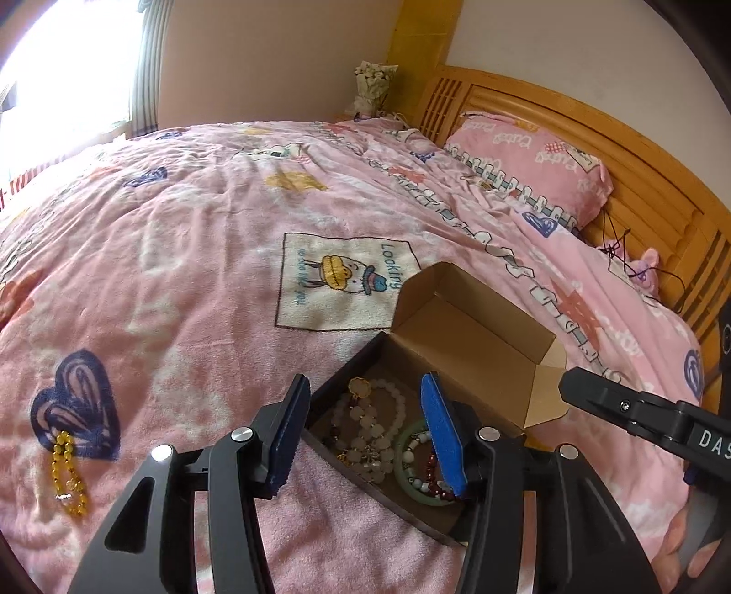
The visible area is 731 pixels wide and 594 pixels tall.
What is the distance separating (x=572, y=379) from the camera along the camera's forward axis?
0.352 feet

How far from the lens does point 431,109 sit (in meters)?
1.160

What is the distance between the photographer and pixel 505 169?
0.804m

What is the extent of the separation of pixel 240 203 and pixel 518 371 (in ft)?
1.491

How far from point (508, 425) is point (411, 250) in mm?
281

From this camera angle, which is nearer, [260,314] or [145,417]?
[145,417]

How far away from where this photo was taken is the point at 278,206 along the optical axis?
0.417 m

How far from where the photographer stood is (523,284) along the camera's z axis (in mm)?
416

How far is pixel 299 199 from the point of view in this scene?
448 millimetres

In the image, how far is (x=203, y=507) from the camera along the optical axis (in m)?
0.136

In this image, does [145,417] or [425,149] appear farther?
[425,149]

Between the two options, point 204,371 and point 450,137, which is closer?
point 204,371

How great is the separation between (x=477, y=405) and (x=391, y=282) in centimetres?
18.6

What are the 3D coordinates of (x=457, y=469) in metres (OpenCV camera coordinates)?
(0.027, 0.045, 0.070)

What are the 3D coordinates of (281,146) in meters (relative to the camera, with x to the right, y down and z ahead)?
(-0.243, -0.494, 0.696)

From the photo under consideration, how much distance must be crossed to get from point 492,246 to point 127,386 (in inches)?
22.29

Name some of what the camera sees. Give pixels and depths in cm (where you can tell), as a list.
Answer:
- pink bedspread [182, 256]: 28.5 cm
- cardboard box [457, 338]: 24.7 cm
- yellow bead bracelet [69, 475]

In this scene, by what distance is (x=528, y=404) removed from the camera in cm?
20.5
